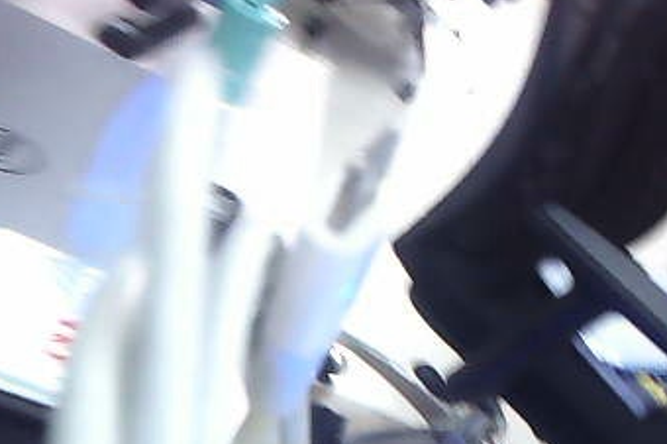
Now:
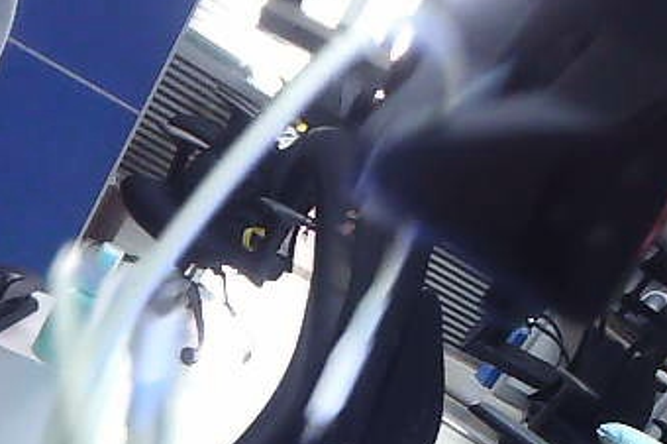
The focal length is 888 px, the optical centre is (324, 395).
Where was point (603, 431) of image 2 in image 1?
out of view
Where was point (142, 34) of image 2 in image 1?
out of view
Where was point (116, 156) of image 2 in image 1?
out of view
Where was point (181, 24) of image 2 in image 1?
out of view
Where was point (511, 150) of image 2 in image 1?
moved
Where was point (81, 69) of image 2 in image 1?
out of view
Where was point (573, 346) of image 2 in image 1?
out of view
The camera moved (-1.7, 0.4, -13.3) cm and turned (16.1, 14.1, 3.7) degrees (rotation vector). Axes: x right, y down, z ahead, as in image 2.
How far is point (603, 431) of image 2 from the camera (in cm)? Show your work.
Match in image 1: out of view, so can't triangulate
Estimated depth ≈ 309.3 cm
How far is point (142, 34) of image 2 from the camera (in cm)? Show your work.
Match in image 1: out of view, so can't triangulate
Estimated depth ≈ 222.5 cm
